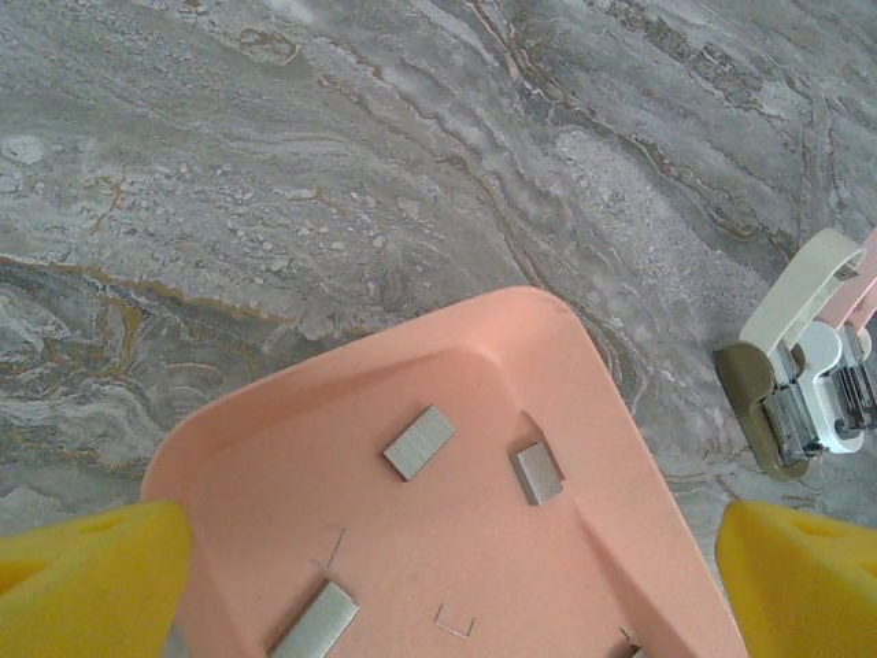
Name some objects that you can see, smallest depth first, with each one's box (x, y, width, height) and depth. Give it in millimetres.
1. silver staple block: [270, 580, 89, 78]; 153 mm
2. silver staple block: [384, 406, 72, 74]; 178 mm
3. pink plastic tray: [143, 288, 602, 370]; 192 mm
4. silver staple block: [511, 443, 51, 63]; 192 mm
5. white stapler: [715, 229, 162, 251]; 241 mm
6. pink stapler: [802, 230, 75, 224]; 258 mm

